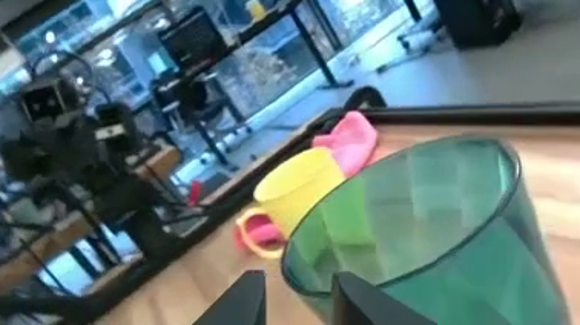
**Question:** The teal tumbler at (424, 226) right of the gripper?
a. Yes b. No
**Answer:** a. Yes

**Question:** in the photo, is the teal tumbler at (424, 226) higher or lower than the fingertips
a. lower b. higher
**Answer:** b. higher

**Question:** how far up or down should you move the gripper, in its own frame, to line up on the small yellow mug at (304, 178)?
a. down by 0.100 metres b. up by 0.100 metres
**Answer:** a. down by 0.100 metres

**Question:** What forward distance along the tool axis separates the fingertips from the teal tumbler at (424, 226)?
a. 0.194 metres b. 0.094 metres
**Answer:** b. 0.094 metres

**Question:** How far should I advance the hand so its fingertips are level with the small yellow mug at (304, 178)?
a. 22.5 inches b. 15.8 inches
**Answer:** b. 15.8 inches

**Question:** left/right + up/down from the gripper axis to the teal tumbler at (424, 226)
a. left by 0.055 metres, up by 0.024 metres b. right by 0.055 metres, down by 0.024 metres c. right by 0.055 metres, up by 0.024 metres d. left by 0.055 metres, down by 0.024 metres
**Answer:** b. right by 0.055 metres, down by 0.024 metres

